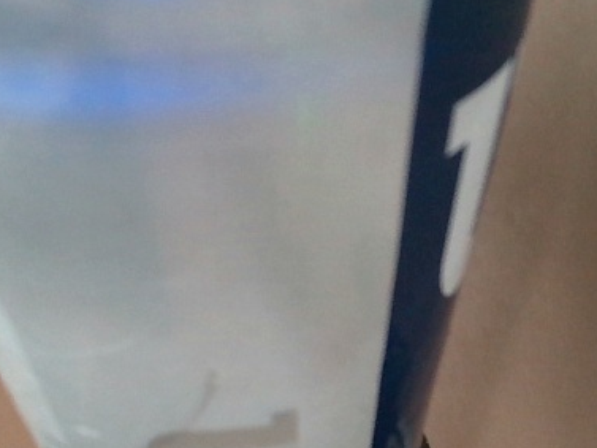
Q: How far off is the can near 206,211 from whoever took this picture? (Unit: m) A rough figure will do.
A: I'd say 0.07 m.
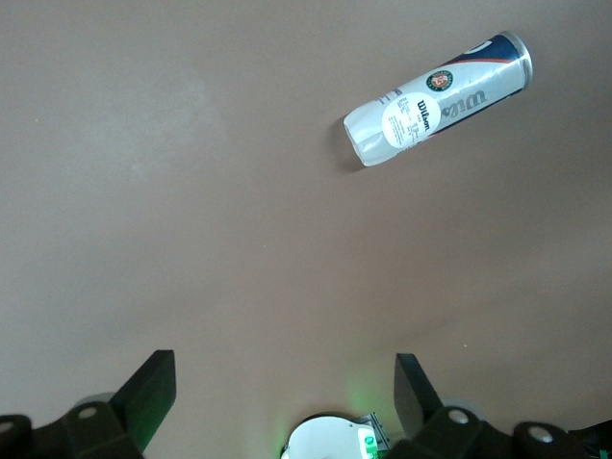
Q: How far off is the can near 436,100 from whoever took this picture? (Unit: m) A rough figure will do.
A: I'd say 0.43 m.
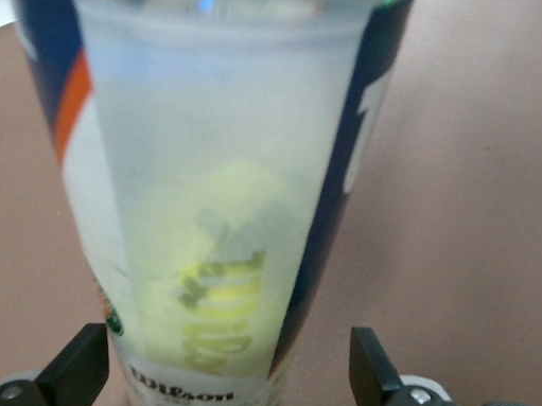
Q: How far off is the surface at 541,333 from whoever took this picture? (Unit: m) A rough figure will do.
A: I'd say 0.25 m.
